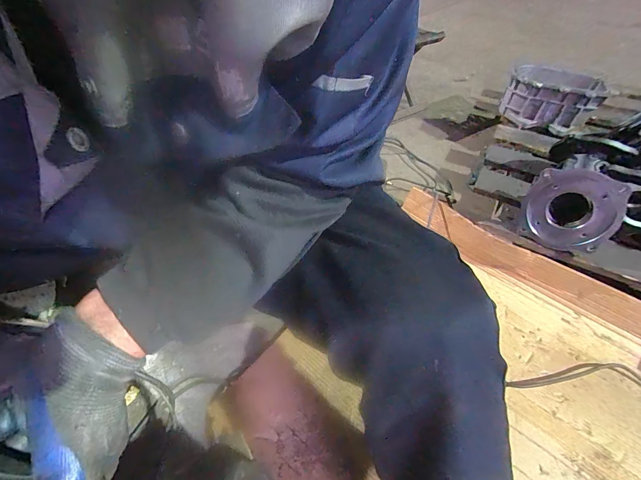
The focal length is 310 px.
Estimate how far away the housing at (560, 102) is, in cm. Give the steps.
Opposite edges: (507, 87), (602, 104)
True span ≈ 29.1 cm
Span in pixels = √((602 − 507)² + (104 − 87)²) = 97 px
Depth = focal length × true span / span in pixels = 310 × 29.1 / 97 = 93.0 cm
